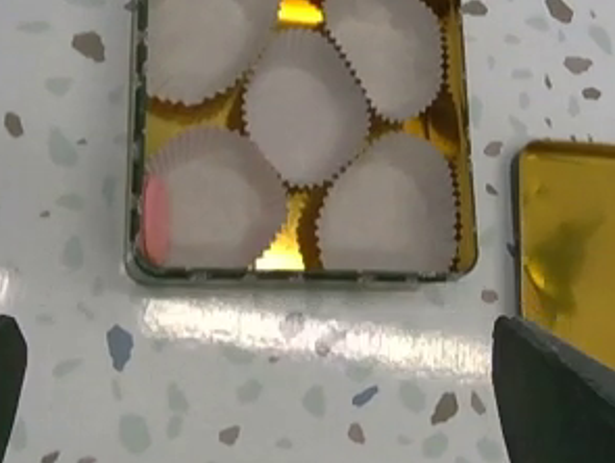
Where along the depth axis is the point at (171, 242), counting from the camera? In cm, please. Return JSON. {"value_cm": 40.2}
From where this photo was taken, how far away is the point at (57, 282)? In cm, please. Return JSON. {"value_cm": 39.9}
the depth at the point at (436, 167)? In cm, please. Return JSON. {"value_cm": 43.9}
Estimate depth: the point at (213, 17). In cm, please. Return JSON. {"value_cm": 41.9}
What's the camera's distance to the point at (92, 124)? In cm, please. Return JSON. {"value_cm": 41.8}
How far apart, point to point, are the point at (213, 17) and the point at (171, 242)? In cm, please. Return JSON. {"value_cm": 12.0}
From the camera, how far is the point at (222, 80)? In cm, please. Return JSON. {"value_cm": 41.4}
